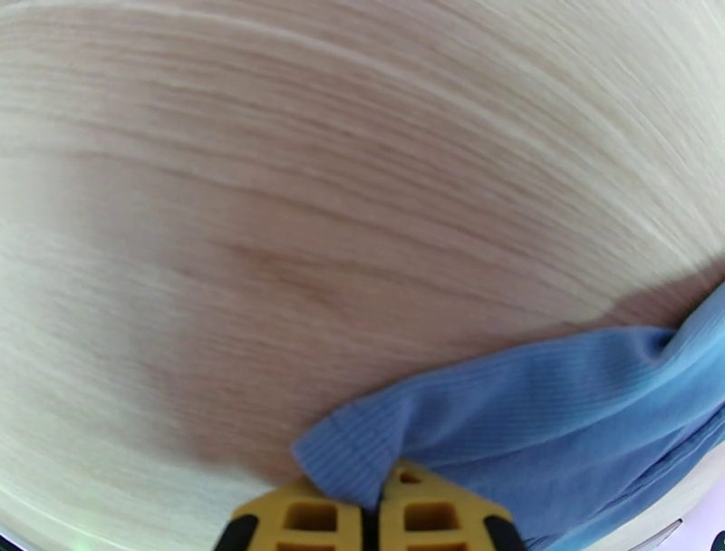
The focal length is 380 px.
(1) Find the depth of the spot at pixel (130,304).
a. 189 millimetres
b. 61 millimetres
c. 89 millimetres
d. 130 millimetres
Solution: b
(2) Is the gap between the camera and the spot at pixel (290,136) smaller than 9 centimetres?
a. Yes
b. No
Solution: a
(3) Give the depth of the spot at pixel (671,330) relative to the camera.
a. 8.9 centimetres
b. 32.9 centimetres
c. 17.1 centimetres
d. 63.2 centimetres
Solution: a
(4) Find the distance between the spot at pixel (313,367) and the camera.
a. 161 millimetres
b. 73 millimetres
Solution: b
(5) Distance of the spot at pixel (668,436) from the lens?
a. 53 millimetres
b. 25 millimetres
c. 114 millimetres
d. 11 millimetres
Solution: c
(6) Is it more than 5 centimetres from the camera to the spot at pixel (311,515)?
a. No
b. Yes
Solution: b
